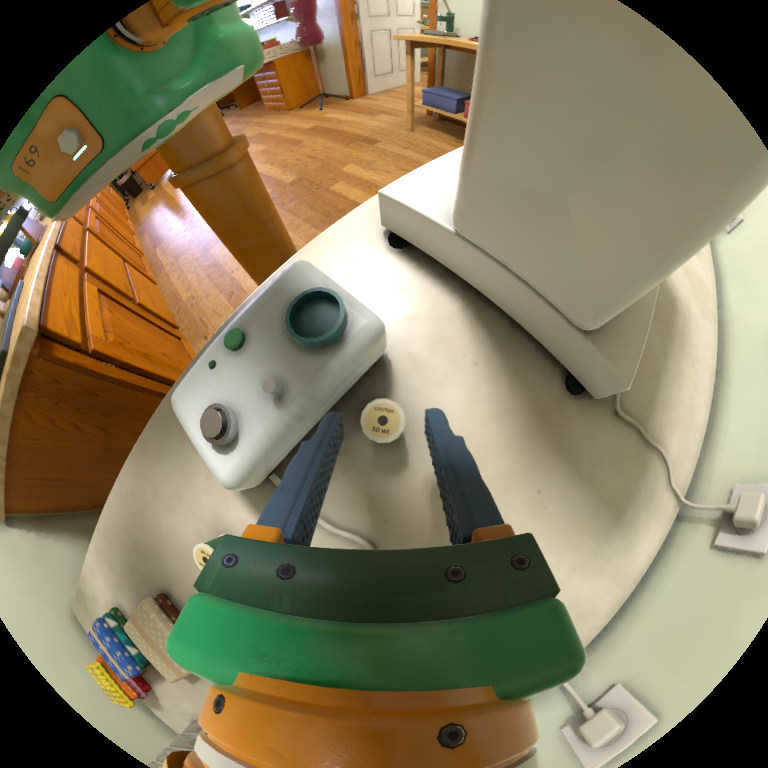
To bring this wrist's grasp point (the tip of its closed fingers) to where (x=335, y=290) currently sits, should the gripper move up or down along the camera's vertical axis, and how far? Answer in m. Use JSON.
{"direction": "up", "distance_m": 0.094}

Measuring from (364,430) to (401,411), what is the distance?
0.096ft

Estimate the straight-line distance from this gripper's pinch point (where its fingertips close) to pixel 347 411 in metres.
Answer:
0.07

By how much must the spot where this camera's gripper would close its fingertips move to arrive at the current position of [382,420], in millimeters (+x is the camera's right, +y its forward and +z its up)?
(-1, 23, -2)

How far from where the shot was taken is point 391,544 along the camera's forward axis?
0.20 m

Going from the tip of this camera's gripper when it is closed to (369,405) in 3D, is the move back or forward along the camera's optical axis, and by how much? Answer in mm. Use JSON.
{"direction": "forward", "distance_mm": 26}

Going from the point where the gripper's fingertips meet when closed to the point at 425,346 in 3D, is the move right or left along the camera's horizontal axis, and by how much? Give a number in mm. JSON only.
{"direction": "right", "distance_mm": 38}

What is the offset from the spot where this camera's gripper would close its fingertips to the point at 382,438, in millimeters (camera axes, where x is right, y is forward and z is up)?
(-1, 21, -14)

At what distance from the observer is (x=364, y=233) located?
278 millimetres

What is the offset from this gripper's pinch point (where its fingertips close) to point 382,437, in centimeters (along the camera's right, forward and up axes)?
(-0.1, 2.1, -1.3)

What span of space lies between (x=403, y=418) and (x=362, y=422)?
0.096 feet

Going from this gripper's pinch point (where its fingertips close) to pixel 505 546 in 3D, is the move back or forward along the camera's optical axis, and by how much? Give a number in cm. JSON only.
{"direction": "back", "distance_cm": 11.5}

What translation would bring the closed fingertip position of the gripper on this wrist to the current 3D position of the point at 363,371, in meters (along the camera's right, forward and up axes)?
(-0.016, 0.048, 0.034)

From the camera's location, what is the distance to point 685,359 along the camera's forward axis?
0.722 feet

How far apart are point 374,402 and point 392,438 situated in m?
0.03

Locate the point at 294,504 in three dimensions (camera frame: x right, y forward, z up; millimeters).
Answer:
(-31, 84, -42)

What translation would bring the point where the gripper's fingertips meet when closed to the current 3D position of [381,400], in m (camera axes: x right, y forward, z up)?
(-0.002, 0.027, 0.012)

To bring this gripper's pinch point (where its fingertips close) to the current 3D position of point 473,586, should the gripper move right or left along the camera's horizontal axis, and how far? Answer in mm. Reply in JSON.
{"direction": "right", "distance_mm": 18}

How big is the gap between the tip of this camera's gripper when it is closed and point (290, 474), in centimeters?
7.7

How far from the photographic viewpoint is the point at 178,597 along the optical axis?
19.1cm
